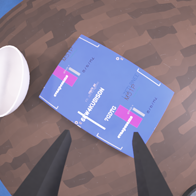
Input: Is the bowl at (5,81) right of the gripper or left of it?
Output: Left.
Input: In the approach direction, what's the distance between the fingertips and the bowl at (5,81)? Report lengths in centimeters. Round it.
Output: About 12cm.
